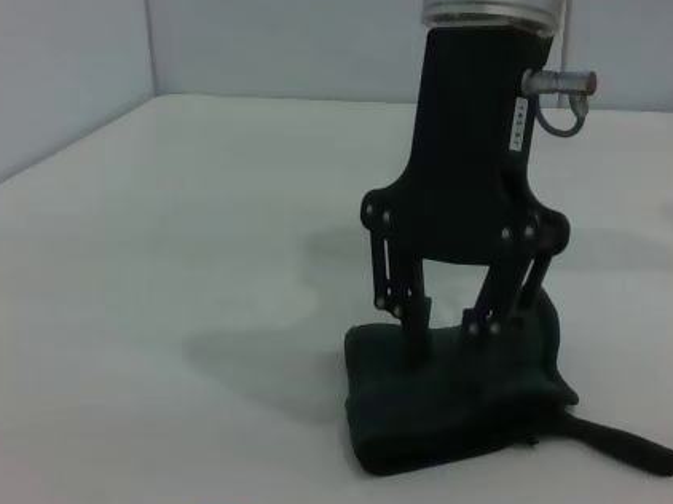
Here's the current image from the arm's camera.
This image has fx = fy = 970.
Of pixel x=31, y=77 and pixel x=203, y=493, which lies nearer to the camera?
Pixel x=203, y=493, I think.
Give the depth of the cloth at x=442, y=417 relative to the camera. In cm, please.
Approximately 40.9 cm.
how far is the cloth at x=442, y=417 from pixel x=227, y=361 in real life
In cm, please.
Somewhere around 12.4 cm.
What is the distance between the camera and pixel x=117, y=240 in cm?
About 62.7 cm.
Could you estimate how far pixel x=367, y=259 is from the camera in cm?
Around 59.7 cm.
